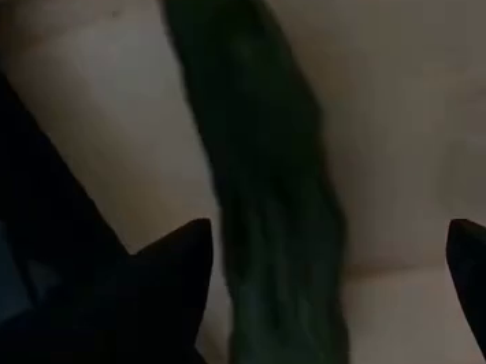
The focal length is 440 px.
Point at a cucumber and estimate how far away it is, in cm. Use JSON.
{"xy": [266, 189], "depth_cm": 10.4}
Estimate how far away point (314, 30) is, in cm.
9.6
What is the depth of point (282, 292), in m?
0.113
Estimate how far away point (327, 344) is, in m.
0.120
